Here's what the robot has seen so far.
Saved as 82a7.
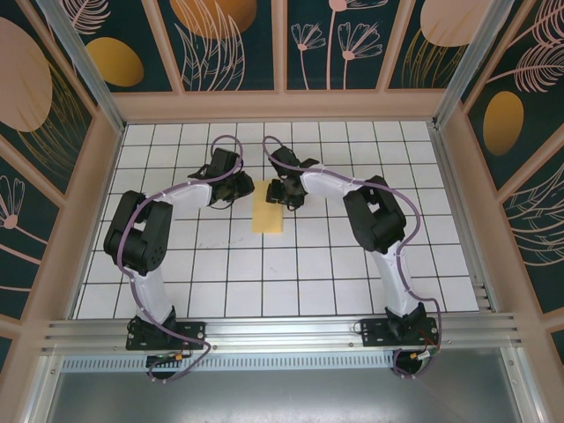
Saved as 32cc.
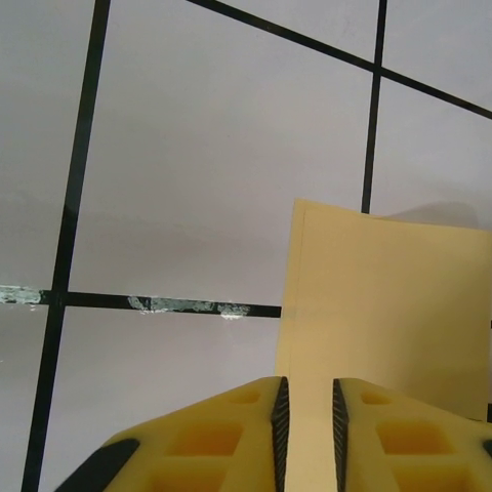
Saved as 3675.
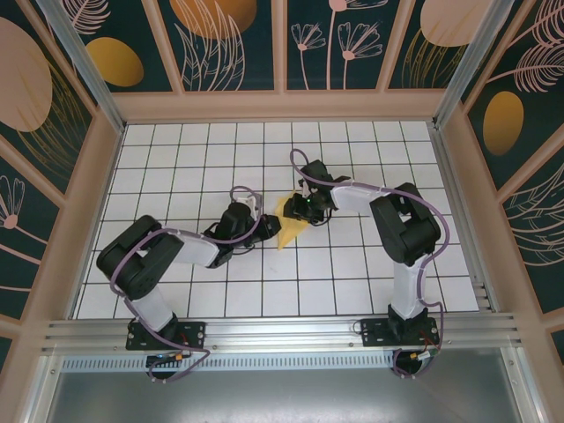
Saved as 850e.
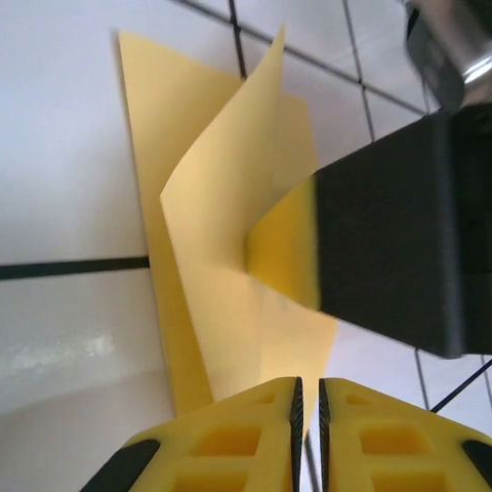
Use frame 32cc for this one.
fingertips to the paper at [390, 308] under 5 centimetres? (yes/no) No.
